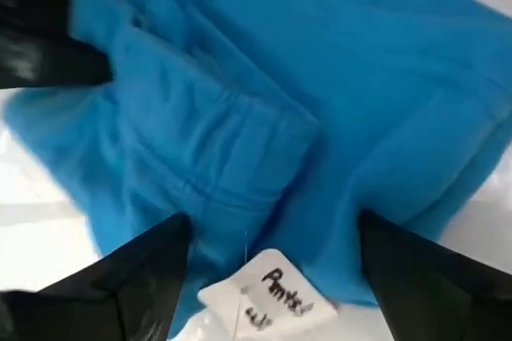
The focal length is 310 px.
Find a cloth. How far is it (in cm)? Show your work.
Position in the image: (319, 114)
Edge pixels: (46, 168), (494, 168)
Span in pixels = 494 - 46 = 448 px
Actual span ≈ 18.5 cm
Distance = focal length × actual span / span in pixels = 310 × 18.5 / 448 = 12.8 cm
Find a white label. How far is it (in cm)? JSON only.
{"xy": [264, 295], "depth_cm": 11.7}
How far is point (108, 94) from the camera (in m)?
0.151
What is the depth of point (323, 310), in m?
0.117
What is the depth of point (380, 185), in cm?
10.8
